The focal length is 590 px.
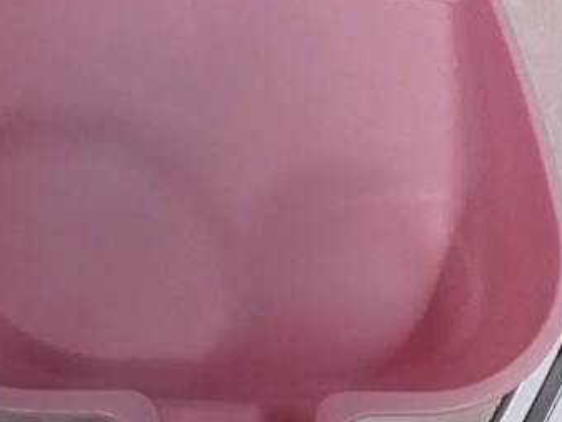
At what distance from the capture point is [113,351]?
114 millimetres

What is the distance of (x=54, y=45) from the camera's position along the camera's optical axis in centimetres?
13.0

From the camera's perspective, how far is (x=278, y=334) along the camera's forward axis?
12.2cm

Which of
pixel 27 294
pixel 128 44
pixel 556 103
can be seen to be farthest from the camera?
pixel 556 103

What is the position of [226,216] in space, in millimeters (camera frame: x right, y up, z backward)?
(-12, -1, -127)

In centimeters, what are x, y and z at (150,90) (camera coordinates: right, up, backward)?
(-3.0, 2.8, -13.1)

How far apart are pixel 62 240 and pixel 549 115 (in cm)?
16.7

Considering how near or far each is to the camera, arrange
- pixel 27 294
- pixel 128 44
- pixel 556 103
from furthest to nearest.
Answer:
1. pixel 556 103
2. pixel 128 44
3. pixel 27 294

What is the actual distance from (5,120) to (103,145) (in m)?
0.024

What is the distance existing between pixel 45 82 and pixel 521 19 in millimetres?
164

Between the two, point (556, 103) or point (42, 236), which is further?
point (556, 103)

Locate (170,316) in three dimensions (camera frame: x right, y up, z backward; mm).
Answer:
(-23, -22, -119)

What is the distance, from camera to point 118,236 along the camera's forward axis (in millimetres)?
121

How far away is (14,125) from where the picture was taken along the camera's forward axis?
0.123 m

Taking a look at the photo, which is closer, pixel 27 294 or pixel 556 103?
pixel 27 294

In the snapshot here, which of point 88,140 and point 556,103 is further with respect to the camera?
point 556,103

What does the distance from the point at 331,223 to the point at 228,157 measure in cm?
2.7

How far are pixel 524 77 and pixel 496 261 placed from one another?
43 millimetres

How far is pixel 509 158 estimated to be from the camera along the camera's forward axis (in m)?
0.129

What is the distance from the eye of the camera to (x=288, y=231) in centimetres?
12.9

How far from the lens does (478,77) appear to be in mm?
144

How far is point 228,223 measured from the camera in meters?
0.127
